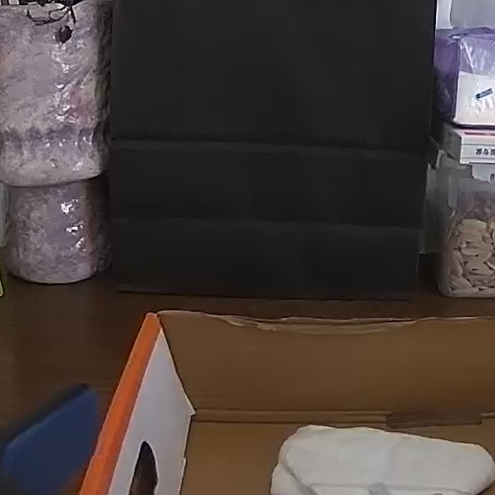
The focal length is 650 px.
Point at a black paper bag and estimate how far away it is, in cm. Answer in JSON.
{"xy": [269, 102], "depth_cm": 49.1}
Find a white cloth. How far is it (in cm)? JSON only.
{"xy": [327, 466], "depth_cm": 31.1}
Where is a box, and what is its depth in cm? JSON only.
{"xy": [212, 395], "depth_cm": 36.0}
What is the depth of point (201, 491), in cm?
30.6
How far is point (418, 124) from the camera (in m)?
0.489
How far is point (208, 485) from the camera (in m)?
0.311
